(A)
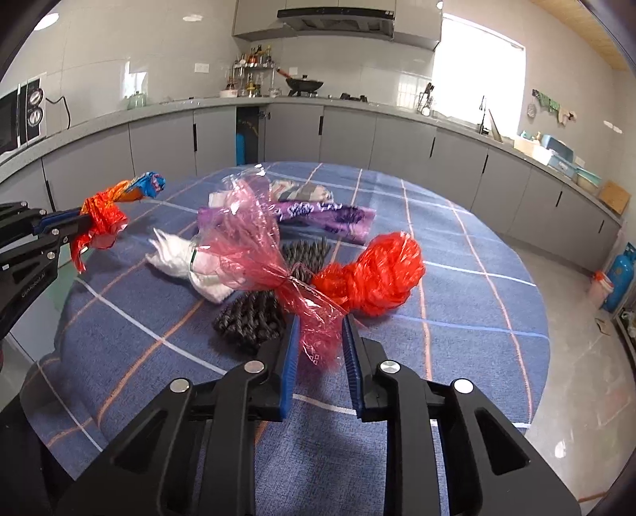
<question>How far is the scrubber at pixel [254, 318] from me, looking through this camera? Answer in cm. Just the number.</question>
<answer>15.1</answer>
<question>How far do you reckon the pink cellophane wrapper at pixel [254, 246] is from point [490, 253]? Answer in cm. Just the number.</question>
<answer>31.8</answer>
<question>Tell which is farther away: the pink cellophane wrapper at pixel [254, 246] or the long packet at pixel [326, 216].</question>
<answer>long packet</answer>
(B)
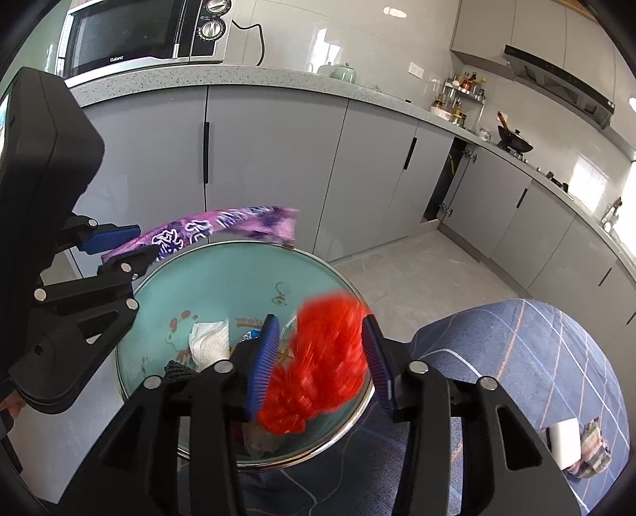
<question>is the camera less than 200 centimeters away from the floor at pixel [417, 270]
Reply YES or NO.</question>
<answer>YES</answer>
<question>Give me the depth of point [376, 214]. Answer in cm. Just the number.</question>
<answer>107.6</answer>
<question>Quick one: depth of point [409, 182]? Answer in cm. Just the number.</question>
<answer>106.8</answer>
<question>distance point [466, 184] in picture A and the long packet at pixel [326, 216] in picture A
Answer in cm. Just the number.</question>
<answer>178.7</answer>
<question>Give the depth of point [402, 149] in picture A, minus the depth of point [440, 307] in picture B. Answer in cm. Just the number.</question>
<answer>45.1</answer>
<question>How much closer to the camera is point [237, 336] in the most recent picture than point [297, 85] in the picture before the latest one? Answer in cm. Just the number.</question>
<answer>128.8</answer>
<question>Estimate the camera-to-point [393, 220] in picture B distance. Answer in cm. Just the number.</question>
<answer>121.4</answer>
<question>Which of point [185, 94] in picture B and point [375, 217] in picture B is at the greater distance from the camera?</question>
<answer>point [375, 217] in picture B</answer>
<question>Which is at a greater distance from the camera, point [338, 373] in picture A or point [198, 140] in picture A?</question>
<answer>point [198, 140] in picture A</answer>
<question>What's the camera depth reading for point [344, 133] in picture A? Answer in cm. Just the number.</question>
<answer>162.2</answer>
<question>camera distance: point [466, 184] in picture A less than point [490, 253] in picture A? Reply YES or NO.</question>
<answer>NO</answer>
